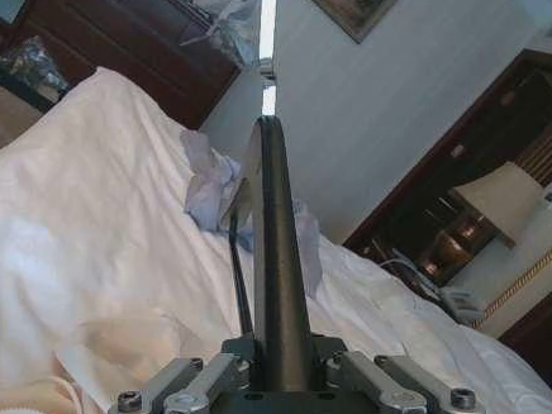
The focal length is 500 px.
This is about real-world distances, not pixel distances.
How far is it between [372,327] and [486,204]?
4.868 feet

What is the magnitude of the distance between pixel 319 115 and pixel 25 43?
195.4 centimetres

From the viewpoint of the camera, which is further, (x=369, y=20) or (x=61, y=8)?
(x=369, y=20)

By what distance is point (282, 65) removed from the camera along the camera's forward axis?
345.3 centimetres

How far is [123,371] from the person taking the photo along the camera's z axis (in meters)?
0.477

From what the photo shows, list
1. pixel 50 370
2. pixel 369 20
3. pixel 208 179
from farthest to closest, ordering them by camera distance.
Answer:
pixel 369 20 > pixel 208 179 > pixel 50 370

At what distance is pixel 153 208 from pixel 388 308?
2.888 ft

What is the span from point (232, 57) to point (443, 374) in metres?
2.194

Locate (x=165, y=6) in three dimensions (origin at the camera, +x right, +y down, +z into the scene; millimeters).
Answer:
(-610, -1099, 2773)

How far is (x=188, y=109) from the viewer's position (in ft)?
9.909

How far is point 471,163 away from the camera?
3.809 m

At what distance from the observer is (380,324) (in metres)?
1.384

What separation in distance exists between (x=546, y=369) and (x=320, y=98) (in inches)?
88.65

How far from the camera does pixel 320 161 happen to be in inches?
150.06

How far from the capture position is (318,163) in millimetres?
3813

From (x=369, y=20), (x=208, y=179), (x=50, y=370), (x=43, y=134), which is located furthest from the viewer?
(x=369, y=20)

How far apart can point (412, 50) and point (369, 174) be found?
933 mm

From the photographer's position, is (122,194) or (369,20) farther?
(369,20)

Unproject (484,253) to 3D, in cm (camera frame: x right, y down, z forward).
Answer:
(116.6, 26.5, 283.1)

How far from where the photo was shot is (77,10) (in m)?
2.708

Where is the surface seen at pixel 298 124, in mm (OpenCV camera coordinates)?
(159, -593, 3669)

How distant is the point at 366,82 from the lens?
11.915 feet

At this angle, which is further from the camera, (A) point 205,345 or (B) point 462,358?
(B) point 462,358
